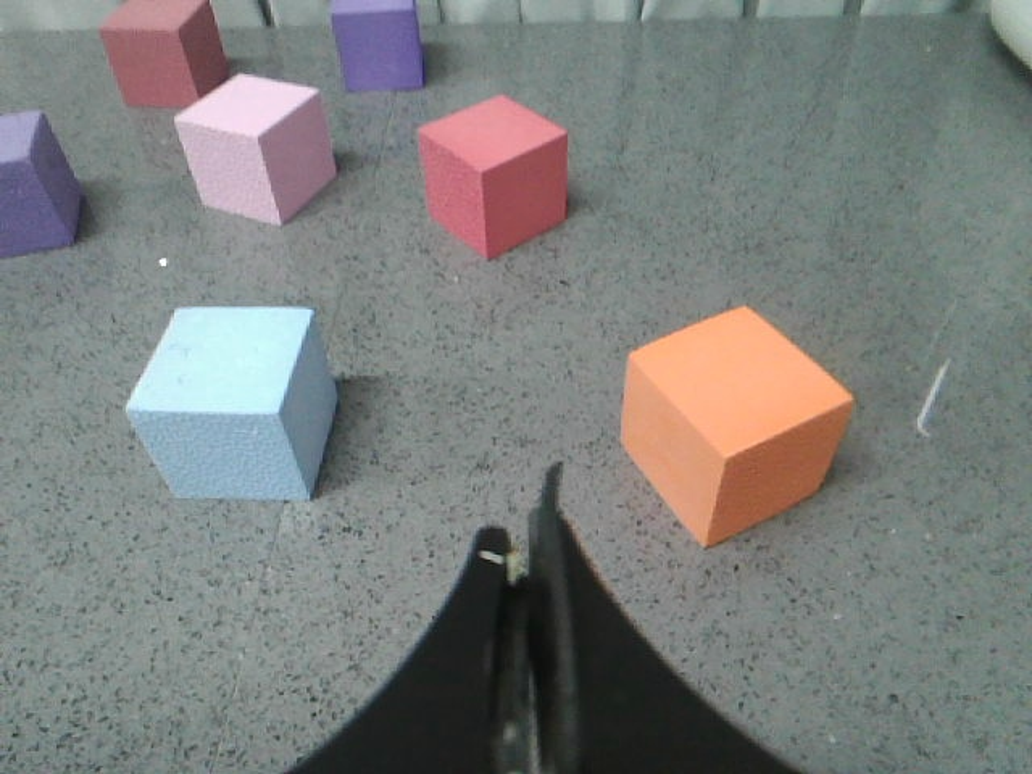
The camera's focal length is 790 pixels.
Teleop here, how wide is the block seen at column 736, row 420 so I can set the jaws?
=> 82 mm
